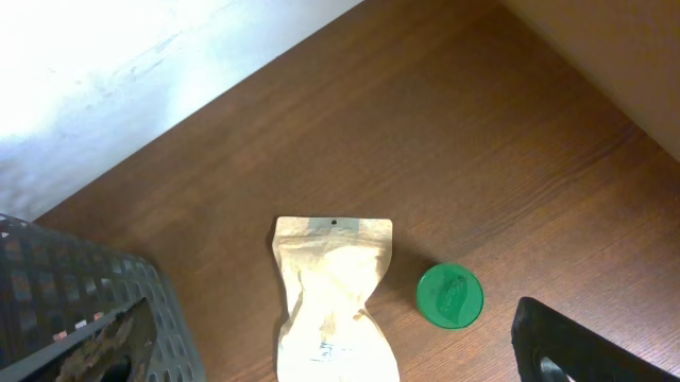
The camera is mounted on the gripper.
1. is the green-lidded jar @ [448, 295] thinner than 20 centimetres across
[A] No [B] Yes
[B]
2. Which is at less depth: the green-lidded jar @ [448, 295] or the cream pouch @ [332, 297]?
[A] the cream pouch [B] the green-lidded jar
[B]
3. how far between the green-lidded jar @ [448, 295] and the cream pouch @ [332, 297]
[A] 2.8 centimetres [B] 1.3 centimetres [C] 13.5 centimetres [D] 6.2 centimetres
[C]
